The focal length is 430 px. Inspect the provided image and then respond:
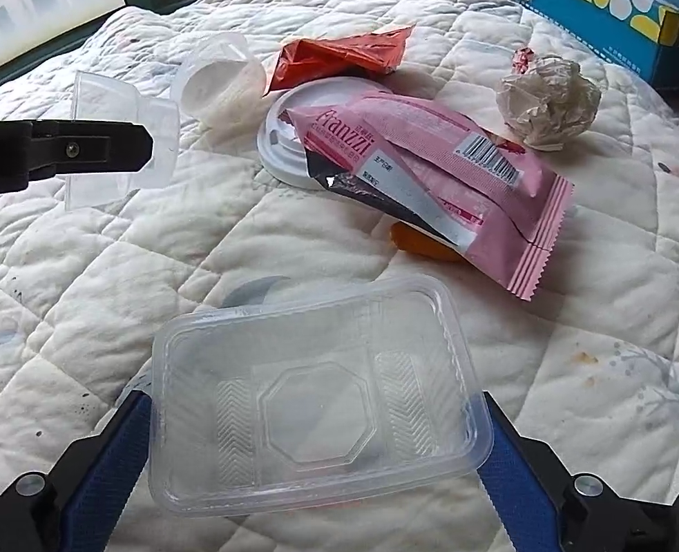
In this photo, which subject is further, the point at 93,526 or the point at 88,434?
the point at 88,434

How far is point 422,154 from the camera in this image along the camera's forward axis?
0.168 meters

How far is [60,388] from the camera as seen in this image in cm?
16.2

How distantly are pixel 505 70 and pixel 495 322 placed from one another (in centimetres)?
21.5

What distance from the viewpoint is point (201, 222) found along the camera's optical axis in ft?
0.699

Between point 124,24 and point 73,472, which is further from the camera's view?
point 124,24

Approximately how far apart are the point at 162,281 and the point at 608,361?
0.204m

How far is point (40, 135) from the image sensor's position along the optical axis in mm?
97

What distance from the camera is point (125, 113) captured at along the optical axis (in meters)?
0.157

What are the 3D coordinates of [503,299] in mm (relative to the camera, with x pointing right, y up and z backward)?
(70, -10, -171)

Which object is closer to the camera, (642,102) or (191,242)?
(191,242)

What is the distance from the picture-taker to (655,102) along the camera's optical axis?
0.247 metres

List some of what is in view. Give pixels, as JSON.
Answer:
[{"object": "clear plastic tray", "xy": [312, 393]}]

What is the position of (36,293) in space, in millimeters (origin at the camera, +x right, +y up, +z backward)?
(-171, -10, -197)

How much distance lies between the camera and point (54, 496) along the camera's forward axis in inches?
2.42

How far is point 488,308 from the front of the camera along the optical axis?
0.555 ft

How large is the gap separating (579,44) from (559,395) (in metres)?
0.337

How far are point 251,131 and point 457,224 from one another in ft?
0.518
